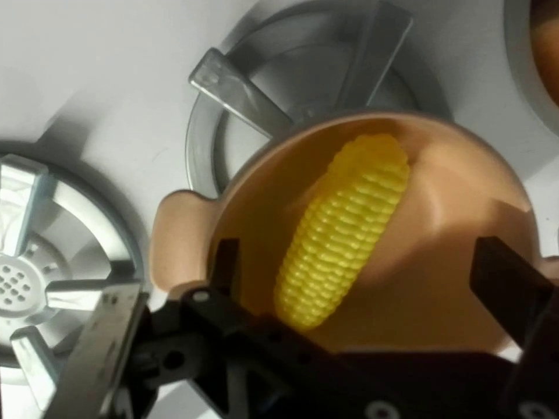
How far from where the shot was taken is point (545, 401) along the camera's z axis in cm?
7.0

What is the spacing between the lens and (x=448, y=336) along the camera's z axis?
0.567 ft

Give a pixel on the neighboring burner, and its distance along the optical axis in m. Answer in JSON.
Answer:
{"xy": [9, 285], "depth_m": 0.219}

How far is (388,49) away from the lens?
0.573 feet

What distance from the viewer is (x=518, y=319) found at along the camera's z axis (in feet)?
0.424

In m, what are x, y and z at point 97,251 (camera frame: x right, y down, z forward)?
(-0.093, 0.022, 0.219)

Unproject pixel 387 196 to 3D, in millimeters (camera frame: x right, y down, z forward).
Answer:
(40, -5, 156)

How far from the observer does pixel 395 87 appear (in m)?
0.197

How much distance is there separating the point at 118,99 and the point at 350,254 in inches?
5.05

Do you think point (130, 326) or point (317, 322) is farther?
point (317, 322)

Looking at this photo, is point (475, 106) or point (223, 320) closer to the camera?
point (223, 320)

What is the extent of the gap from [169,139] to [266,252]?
2.94 inches

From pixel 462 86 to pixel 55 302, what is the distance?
0.731 feet

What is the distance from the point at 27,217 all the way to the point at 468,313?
19.4cm

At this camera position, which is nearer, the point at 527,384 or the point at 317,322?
the point at 527,384

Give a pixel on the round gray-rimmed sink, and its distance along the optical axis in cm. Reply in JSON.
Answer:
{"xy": [519, 64], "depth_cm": 19.9}

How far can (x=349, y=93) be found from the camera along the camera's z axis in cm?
18.2

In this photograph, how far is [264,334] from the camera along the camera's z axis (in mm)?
92

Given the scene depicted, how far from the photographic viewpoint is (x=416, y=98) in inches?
7.89
